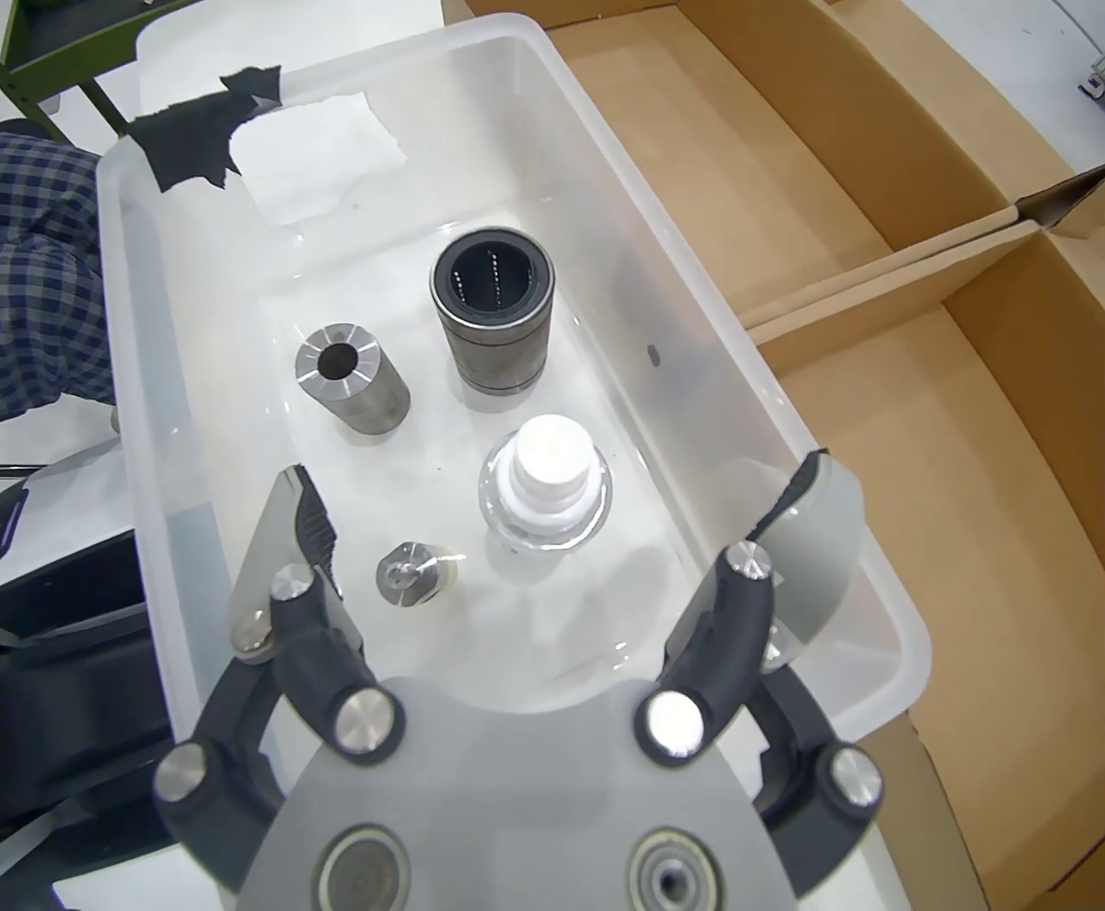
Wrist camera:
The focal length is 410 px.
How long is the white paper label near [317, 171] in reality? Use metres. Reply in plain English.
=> Along its longest axis, the white paper label near [317, 171] measures 0.070 m.
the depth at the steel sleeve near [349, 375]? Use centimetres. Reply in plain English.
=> Seen from the camera, the steel sleeve near [349, 375] lies at a depth of 17.9 cm.
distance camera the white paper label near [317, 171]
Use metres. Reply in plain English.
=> Relative to the camera, the white paper label near [317, 171] sits at a depth of 0.199 m.
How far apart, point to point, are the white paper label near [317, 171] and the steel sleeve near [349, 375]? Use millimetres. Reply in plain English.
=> The real-world distance between the white paper label near [317, 171] and the steel sleeve near [349, 375] is approximately 111 mm.
